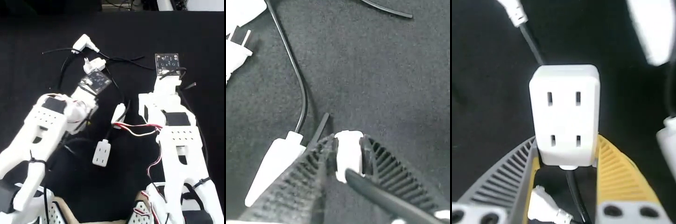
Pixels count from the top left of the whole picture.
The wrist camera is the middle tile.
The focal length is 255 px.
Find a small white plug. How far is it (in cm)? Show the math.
Location: (348, 154)
Edge pixels: (337, 156), (362, 156)
Size in pixels = 362 - 337 = 25 px
Real size ≈ 1.2 cm
Distance = focal length · real size / size in pixels = 255 · 1.2 / 25 = 12.2 cm
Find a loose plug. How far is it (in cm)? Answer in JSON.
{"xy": [233, 55], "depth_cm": 21.0}
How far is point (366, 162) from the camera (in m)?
0.116
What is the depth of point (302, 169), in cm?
10.2
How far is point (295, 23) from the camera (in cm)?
22.3
